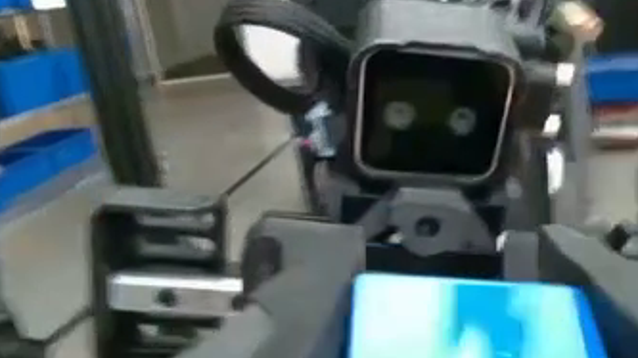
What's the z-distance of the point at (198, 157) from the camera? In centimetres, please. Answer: 451
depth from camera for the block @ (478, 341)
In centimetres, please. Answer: 8
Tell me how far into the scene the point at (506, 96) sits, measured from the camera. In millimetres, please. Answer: 170
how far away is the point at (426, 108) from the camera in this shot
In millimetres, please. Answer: 175
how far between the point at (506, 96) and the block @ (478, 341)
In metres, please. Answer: 0.11
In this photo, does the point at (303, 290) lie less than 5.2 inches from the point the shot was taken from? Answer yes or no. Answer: yes
